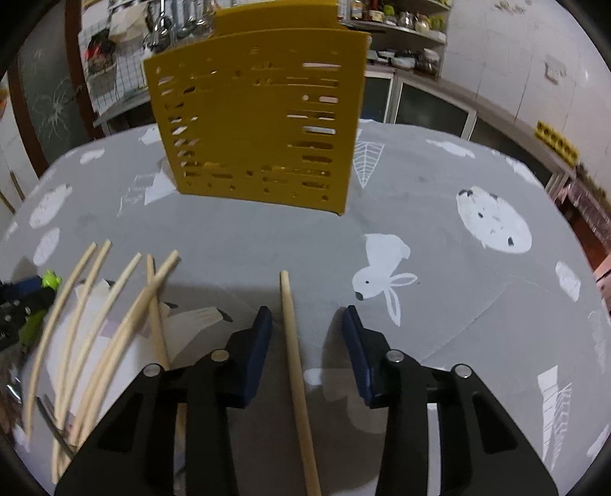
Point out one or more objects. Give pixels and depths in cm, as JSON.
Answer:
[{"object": "yellow slotted utensil holder", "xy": [259, 122], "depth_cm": 13.2}]

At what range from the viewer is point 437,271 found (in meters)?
0.143

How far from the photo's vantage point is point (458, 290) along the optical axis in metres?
0.134

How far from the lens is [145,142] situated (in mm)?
263

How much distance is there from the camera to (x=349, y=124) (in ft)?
0.408

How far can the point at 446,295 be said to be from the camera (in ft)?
0.434

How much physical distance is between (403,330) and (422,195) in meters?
0.130

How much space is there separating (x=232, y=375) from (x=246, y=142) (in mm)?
140

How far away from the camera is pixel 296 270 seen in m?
0.143

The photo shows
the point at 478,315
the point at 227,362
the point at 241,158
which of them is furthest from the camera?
the point at 241,158

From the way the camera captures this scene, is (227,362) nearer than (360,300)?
Yes

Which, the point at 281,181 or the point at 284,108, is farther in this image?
the point at 281,181

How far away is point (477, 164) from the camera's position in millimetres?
246

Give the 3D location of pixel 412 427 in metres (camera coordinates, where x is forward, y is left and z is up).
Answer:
(0.042, -0.026, -0.044)

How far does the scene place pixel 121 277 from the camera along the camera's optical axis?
0.133m

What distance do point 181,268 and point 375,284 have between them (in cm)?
12.5

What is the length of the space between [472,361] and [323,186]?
15.5 centimetres

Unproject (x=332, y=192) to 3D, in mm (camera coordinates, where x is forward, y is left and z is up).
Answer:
(165, -19, 42)
